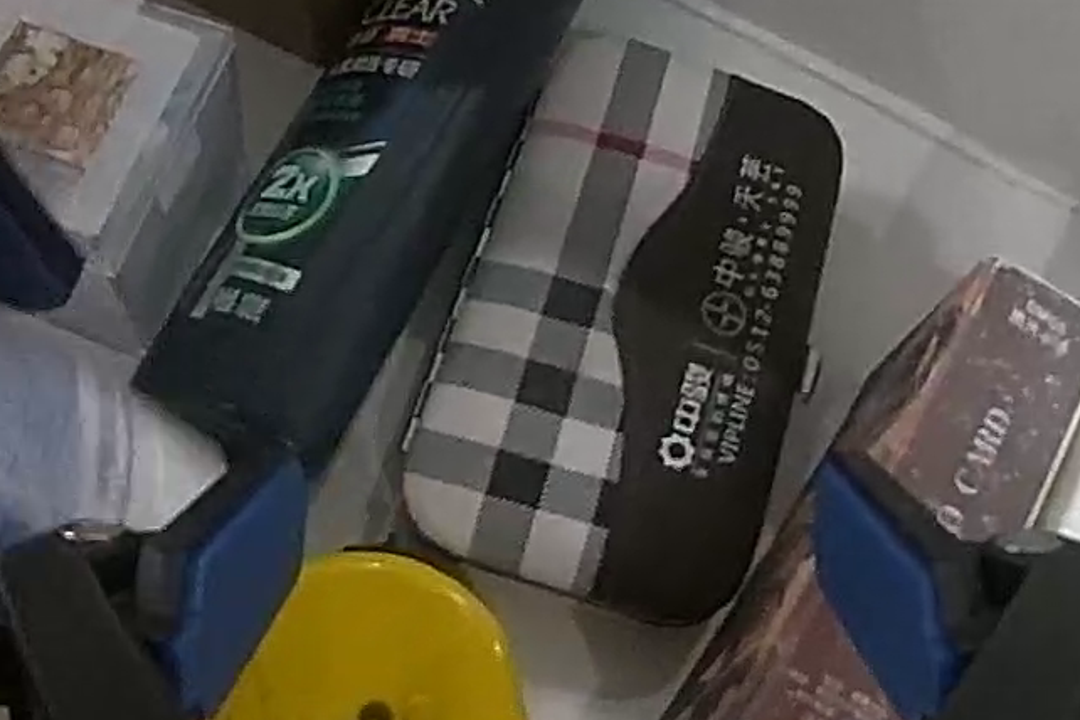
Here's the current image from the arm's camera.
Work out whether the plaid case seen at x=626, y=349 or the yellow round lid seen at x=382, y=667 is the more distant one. The plaid case is farther.
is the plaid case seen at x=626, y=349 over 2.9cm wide yes
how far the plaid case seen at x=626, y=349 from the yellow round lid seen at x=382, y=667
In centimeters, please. Best guess: 7.0cm.
